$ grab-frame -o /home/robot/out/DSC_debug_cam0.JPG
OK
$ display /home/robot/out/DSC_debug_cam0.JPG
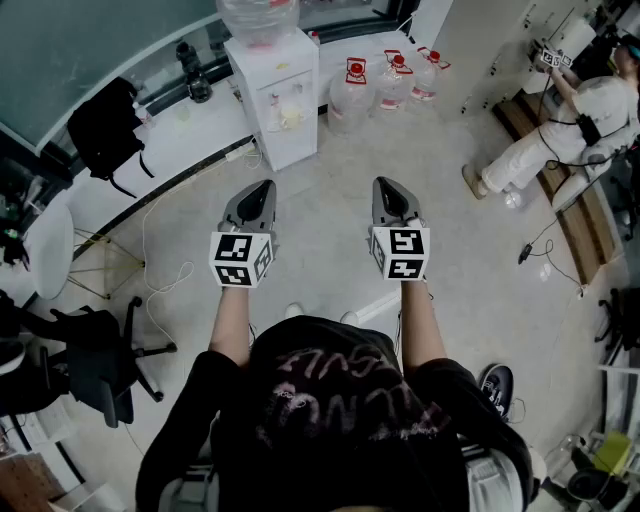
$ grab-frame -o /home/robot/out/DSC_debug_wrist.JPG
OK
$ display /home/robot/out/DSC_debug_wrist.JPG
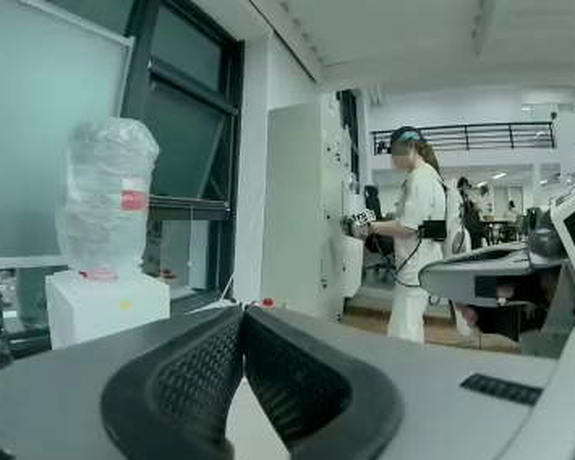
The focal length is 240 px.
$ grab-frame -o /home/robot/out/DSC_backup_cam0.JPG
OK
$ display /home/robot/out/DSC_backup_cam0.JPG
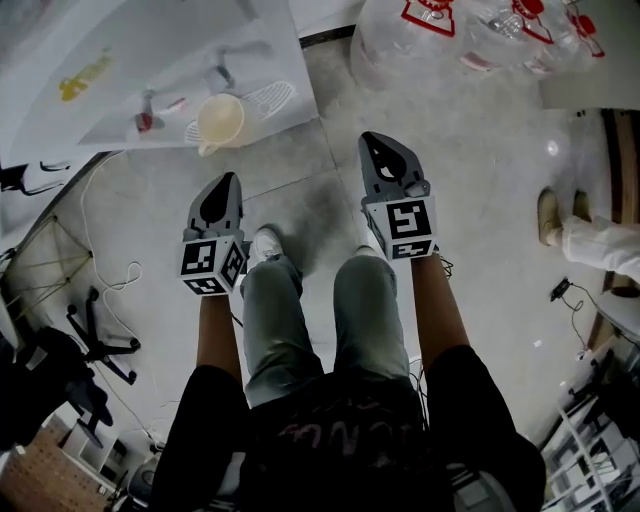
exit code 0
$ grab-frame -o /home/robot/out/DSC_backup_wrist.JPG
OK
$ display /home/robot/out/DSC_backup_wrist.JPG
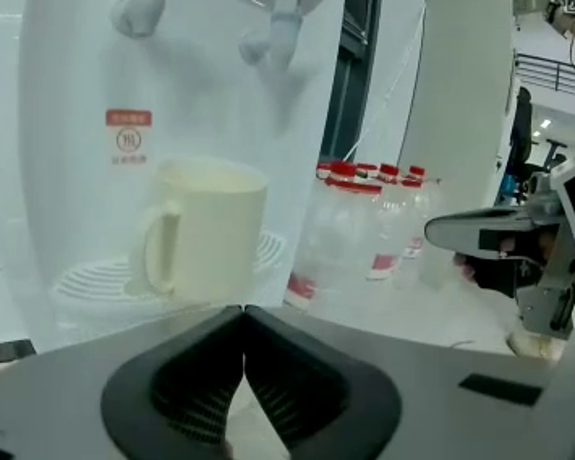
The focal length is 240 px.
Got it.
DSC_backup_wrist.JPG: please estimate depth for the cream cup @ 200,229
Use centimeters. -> 13.5 centimeters
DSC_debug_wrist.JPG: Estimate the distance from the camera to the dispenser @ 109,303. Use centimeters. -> 53.0 centimeters
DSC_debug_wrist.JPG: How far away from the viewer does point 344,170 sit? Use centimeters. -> 207.0 centimeters
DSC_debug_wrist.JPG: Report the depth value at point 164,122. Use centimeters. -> 132.2 centimeters
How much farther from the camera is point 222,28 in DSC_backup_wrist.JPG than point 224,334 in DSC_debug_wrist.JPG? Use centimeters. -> 6.0 centimeters
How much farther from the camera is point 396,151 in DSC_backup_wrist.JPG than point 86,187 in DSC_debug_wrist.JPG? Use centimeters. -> 65.8 centimeters
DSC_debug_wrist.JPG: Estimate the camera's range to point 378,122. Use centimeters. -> 692.0 centimeters
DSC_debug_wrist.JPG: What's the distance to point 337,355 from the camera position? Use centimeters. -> 7.6 centimeters
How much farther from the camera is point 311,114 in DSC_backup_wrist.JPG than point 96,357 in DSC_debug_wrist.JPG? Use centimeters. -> 18.2 centimeters
